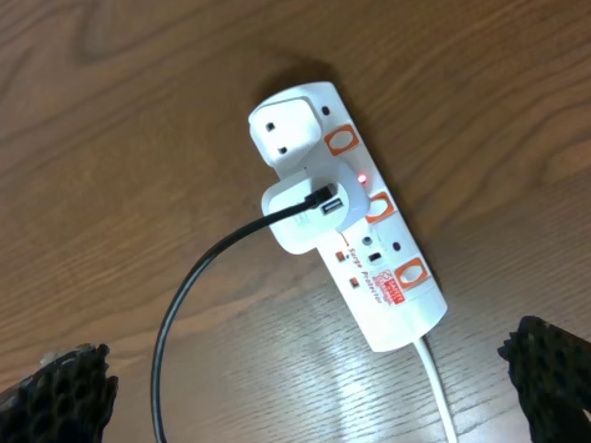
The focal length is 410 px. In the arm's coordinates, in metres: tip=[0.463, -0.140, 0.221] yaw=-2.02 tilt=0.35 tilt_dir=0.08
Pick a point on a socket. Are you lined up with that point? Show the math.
Socket: pixel (359, 231)
Spot straight below the gripper: (343, 234)
Offset right in the picture ≈ 0.009 m
Offset up in the picture ≈ -0.001 m
Picture right, in the arm's axes = (cos(yaw), sin(yaw)) = (cos(-2.02), sin(-2.02)) = (-0.434, -0.901)
Picture up, in the arm's axes = (-sin(yaw), cos(yaw)) = (0.901, -0.434)
Move = offset right × picture right + offset up × picture up = 0.009 × (-0.434, -0.901) + (-0.001) × (0.901, -0.434) = (-0.005, -0.008) m
New position = tip + move = (0.463, -0.140) + (-0.005, -0.008) = (0.458, -0.148) m
Length of the move = √((-0.005)² + (-0.008)²) = 0.009 m
Lined up (within 0.02 m)? 0.009 < 0.02, so yes
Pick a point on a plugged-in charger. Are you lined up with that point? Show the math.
Plugged-in charger: pixel (294, 220)
Spot straight below the gripper: (343, 234)
Offset right in the picture ≈ -0.032 m
Offset up in the picture ≈ 0.010 m
Picture right, in the arm's axes = (cos(yaw), sin(yaw)) = (cos(-2.02), sin(-2.02)) = (-0.434, -0.901)
Picture up, in the arm's axes = (-sin(yaw), cos(yaw)) = (0.901, -0.434)
Move = offset right × picture right + offset up × picture up = -0.032 × (-0.434, -0.901) + 0.010 × (0.901, -0.434) = (0.023, 0.024) m
New position = tip + move = (0.463, -0.140) + (0.023, 0.024) = (0.486, -0.116) m
Length of the move = √(0.023² + 0.024²) = 0.033 m
Lined up (within 0.02 m)? 0.033 ≥ 0.02, so no
